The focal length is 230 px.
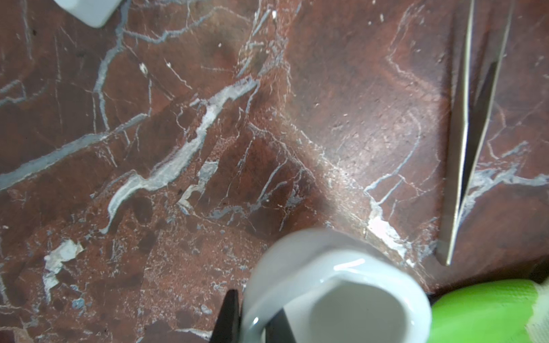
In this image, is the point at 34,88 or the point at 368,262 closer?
the point at 368,262

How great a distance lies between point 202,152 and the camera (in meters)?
0.125

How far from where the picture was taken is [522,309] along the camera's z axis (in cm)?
15.1

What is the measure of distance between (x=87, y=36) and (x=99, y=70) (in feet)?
0.048

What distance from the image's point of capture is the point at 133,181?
0.416 feet

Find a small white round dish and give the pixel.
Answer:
(354,309)

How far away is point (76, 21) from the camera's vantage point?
102 mm

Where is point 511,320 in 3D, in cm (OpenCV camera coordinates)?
(14.6, 8.7, 15.4)

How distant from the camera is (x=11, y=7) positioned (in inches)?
3.87

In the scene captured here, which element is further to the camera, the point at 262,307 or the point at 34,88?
the point at 34,88

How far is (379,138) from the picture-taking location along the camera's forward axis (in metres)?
0.129

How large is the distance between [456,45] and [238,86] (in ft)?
0.351

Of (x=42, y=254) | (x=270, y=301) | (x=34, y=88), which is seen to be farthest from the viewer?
(x=42, y=254)

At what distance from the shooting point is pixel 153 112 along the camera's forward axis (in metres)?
0.117

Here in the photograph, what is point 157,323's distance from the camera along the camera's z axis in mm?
158

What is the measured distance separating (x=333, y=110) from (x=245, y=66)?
0.050 m

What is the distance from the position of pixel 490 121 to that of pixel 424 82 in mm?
43

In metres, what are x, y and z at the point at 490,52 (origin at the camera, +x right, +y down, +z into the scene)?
(0.104, -0.054, 0.120)
